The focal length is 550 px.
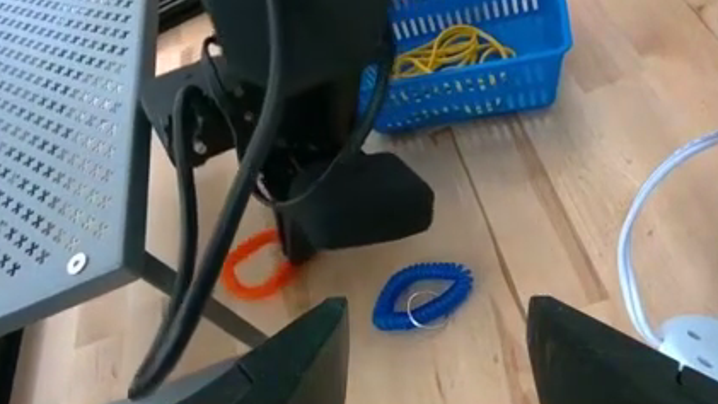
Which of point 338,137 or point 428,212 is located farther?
point 338,137

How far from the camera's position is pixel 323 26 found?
0.631 feet

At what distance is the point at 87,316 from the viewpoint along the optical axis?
0.417 meters

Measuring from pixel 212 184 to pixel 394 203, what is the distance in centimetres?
22.8

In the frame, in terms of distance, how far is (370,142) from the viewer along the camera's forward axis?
40.0 centimetres

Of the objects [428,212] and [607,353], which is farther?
[428,212]

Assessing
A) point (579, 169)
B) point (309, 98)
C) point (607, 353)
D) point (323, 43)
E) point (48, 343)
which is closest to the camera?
point (607, 353)

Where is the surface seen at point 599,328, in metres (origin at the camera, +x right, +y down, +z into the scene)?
(0.039, 0.021, 0.087)

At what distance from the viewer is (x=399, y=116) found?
1.202 ft

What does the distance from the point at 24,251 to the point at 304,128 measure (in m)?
0.140

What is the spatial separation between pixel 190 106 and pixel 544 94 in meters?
0.207

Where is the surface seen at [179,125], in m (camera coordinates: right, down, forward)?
(-0.081, -0.035, 0.257)

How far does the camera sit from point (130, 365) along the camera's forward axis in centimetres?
37.5

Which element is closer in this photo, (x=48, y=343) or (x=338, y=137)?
(x=338, y=137)

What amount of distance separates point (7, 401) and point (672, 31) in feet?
1.713

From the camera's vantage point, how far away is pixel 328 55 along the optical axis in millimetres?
196

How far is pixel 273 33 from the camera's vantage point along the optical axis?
0.191 meters

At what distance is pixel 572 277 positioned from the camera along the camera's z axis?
0.291 meters

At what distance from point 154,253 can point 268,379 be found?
38.3 centimetres

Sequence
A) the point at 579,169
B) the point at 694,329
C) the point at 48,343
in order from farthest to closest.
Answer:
the point at 48,343 → the point at 579,169 → the point at 694,329

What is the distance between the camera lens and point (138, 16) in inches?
13.30

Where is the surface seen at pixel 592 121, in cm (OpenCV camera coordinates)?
(14.6, -5.0, 33.8)

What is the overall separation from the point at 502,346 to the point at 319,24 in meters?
0.188
